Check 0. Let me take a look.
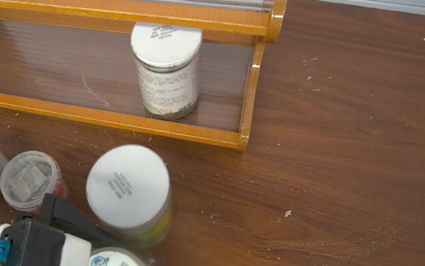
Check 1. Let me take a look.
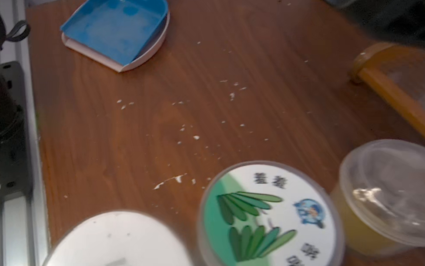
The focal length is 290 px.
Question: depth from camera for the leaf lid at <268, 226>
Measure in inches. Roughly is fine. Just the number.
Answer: 7

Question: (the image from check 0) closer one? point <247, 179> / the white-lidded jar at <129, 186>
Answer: white-lidded jar at <129, 186>

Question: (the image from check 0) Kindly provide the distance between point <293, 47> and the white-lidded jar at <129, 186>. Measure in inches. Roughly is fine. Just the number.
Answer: 15

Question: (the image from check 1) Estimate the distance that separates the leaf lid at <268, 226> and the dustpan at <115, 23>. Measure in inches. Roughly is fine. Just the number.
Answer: 15

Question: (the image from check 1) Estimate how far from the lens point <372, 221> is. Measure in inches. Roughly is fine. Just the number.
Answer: 9

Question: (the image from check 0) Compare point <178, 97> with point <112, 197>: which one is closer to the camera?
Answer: point <112, 197>

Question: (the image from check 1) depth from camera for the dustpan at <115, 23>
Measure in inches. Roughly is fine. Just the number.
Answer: 17

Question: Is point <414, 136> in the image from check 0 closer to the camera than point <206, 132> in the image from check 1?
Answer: no

